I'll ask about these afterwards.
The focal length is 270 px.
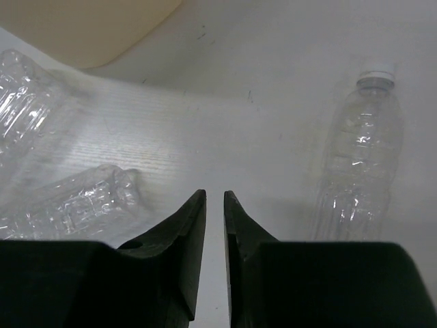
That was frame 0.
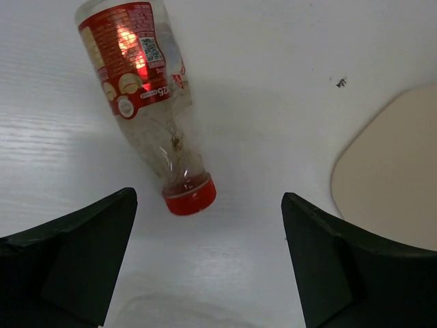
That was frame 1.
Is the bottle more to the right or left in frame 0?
Right.
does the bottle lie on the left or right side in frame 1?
Left.
